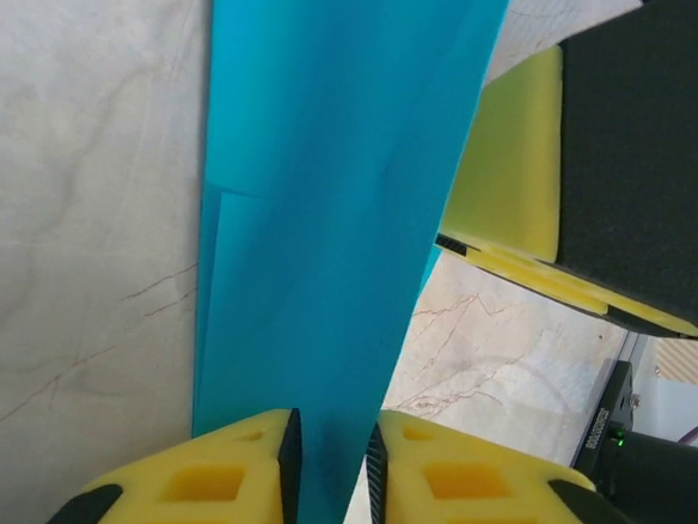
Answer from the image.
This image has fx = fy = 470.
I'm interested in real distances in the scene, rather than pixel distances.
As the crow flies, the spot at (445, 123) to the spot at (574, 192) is 0.9 inches.
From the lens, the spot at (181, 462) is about 2.7 inches away.
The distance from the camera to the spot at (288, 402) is 3.5 inches.
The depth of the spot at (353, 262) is 3.3 inches.
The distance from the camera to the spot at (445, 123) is 3.0 inches.
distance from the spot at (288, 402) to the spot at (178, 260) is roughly 1.3 inches
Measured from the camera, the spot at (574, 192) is 3.0 inches away.
